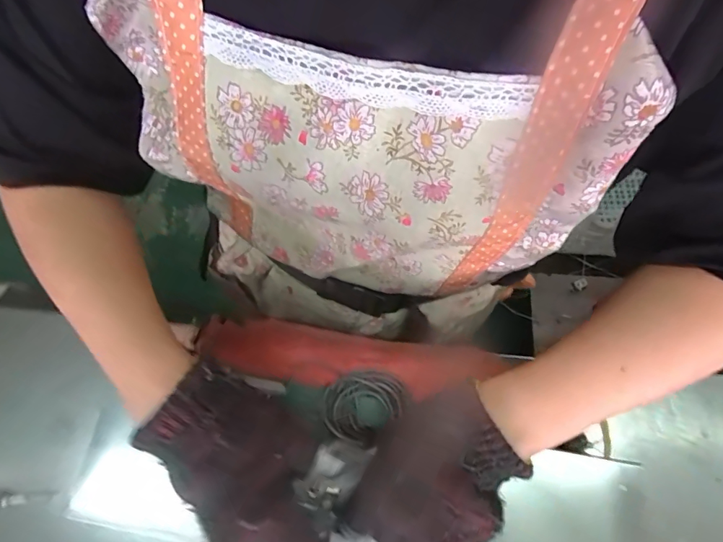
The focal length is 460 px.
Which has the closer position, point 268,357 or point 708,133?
point 708,133

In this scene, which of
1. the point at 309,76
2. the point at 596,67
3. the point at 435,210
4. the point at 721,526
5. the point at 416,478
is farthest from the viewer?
the point at 721,526

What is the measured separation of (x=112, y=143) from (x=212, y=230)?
19.8cm

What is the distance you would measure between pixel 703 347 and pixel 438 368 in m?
0.214

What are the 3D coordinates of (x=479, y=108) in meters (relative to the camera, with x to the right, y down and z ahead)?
(0.054, -0.075, 0.213)

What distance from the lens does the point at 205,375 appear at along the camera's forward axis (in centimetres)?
27.2

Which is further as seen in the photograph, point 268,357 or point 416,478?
point 268,357

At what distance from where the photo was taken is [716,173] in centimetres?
24.9

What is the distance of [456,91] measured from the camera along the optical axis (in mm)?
210

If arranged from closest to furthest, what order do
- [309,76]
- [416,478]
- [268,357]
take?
[309,76], [416,478], [268,357]

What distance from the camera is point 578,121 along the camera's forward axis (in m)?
0.208

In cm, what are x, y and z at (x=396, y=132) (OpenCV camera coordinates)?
(1.8, -7.1, 23.6)

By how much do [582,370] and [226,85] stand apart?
27.7 centimetres

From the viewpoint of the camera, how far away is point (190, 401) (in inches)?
10.35

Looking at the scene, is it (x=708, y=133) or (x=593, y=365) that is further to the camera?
(x=593, y=365)

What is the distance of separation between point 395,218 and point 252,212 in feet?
0.441

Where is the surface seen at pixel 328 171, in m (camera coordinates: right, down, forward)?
(-0.018, -0.055, 0.255)

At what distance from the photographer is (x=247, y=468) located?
0.267 m

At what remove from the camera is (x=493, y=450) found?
0.297m

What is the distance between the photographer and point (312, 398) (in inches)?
17.23

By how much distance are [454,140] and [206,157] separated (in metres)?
0.145

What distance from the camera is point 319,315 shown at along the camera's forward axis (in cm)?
43.8

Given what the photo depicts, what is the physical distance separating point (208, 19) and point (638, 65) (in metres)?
0.192
